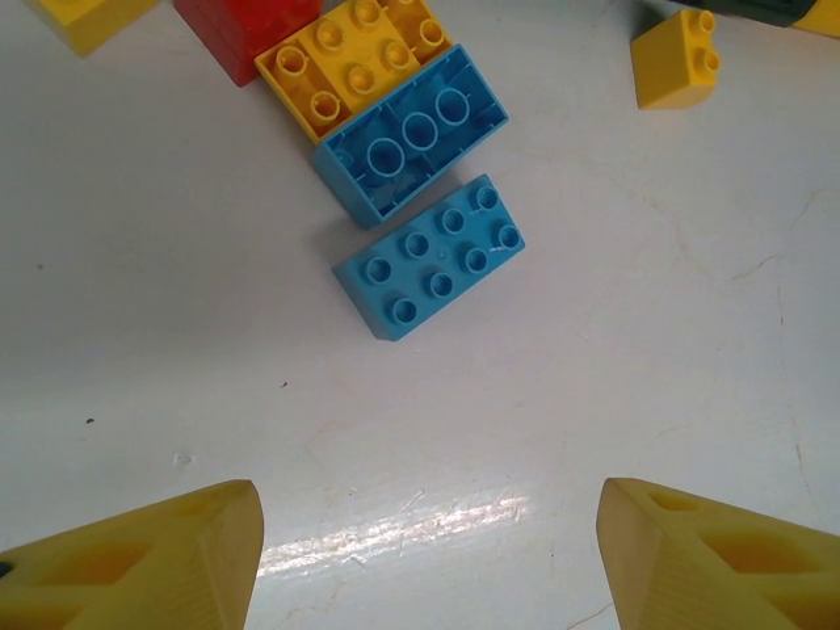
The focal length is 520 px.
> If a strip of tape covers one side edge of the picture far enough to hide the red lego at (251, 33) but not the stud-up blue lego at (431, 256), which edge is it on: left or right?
left
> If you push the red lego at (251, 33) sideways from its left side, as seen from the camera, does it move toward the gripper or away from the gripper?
toward the gripper
